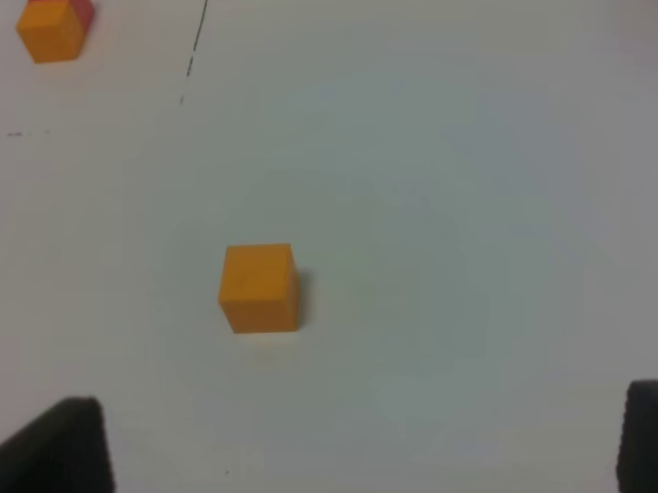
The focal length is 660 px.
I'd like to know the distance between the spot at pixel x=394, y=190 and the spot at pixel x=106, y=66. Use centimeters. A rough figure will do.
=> 31 centimeters
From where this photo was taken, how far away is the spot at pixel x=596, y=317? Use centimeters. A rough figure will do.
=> 39 centimeters
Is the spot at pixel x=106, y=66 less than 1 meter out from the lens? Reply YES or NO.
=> YES
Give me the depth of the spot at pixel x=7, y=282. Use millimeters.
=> 466 millimeters
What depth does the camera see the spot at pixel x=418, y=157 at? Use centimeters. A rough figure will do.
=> 50 centimeters
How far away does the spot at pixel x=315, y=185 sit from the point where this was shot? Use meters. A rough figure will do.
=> 0.49 meters
